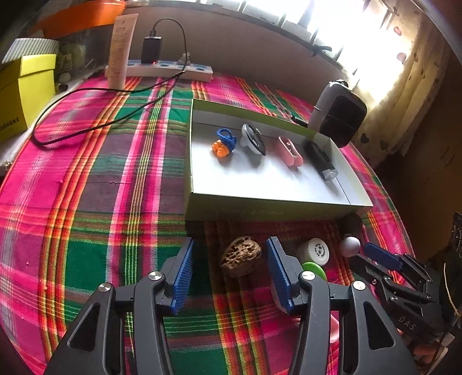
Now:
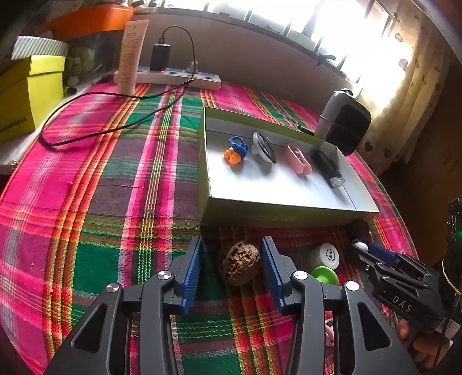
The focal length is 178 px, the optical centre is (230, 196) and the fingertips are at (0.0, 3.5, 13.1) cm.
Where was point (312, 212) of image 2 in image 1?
[303, 206]
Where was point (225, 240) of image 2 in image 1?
[210, 236]
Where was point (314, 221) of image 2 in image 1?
[304, 216]
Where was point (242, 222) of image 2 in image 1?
[227, 217]
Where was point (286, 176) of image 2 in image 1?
[277, 168]
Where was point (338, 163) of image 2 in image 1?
[331, 155]
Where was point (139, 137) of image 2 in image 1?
[128, 132]
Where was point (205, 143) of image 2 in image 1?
[190, 136]
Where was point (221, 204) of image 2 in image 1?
[204, 199]
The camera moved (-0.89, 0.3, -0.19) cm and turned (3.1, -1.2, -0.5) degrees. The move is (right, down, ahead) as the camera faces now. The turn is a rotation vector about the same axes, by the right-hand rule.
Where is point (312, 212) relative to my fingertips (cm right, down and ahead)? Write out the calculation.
Match in image 1: (303, 206)
Lens distortion: small
Without the rotation = (303, 206) rotated by (-3.1, 1.2, 0.5) degrees = (308, 216)
Shift in x = 308 - 312 = -4 px, too small to triangulate
Depth by eye ~ 14.3 cm
Right of the camera ~ 7.1 cm
Down from the camera ~ 1.4 cm
From the fingertips = (right, down, depth) - fingertips = (7.1, 1.4, 14.3) - (0.0, 3.5, 13.1) = (7.1, -2.1, 1.2) cm
Is that point where the fingertips would close? no
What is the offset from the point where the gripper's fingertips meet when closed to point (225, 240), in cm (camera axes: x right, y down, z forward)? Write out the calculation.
Match in image 1: (210, 236)
Lens distortion: small
Without the rotation = (210, 236) rotated by (-3.1, 1.2, 0.5) degrees = (213, 246)
Shift in x = 213 - 225 = -12 px
Pixels from centre = 213 - 230 = -17 px
Depth = (focal length * move right - pixels from centre * move ahead) / shift = (178 * (-0.89) - (-17) * (-0.19)) / (-12) = (-158.42 - 3.23) / (-12) = -161.65 / (-12) = 13.5 cm
Right of the camera ~ -0.4 cm
Down from the camera ~ 3.5 cm
From the fingertips = (right, down, depth) - fingertips = (-0.4, 3.5, 13.5) - (0.0, 3.5, 13.1) = (-0.4, 0.0, 0.4) cm
Is that point where the fingertips would close? yes
